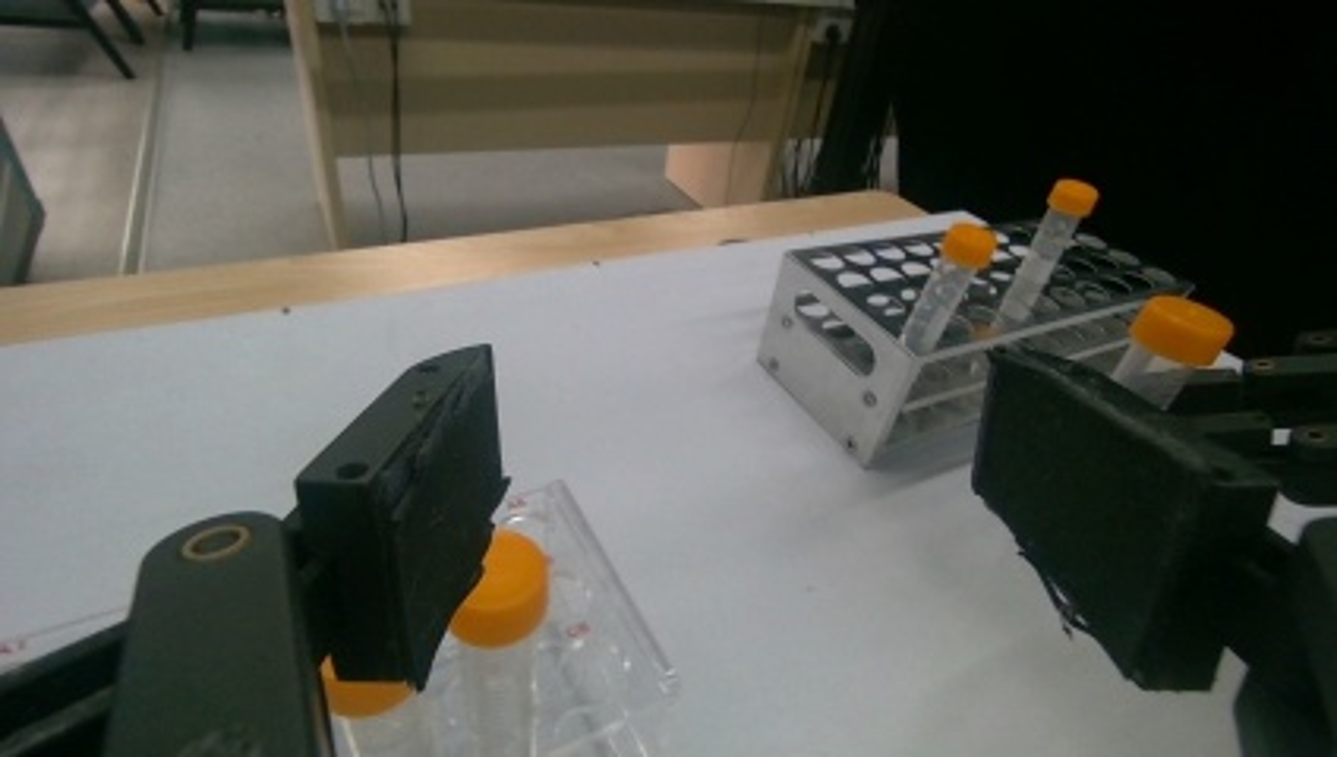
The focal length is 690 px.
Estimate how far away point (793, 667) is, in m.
0.257
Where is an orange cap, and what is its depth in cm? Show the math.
Position in the image: (499, 616)
Endpoints: (484, 644), (535, 543)
Size in the image = √((535 − 484)² + (644 − 543)²) = 113 px
Physical size ≈ 2.1 cm
Distance = focal length × physical size ÷ size in the image = 690 × 2.1 ÷ 113 = 12.8 cm
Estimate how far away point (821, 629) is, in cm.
27.1
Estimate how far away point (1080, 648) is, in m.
0.280
